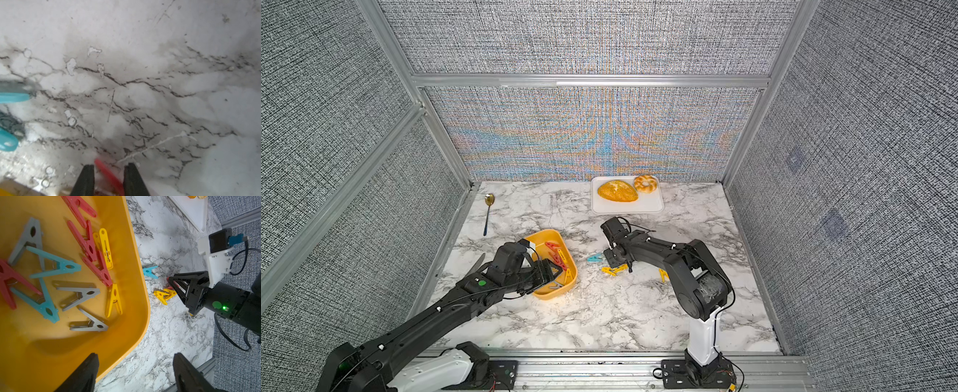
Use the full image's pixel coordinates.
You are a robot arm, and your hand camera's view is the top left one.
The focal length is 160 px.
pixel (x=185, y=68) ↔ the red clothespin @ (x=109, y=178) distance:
3.3 inches.
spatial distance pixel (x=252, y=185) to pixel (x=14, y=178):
6.4 inches.
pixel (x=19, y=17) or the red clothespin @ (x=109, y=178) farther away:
The red clothespin @ (x=109, y=178).
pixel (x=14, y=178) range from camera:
3.8 inches.
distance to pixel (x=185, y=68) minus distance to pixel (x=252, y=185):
-0.9 inches.
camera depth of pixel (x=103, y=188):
4.4 inches.
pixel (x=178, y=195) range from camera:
4.9 inches.
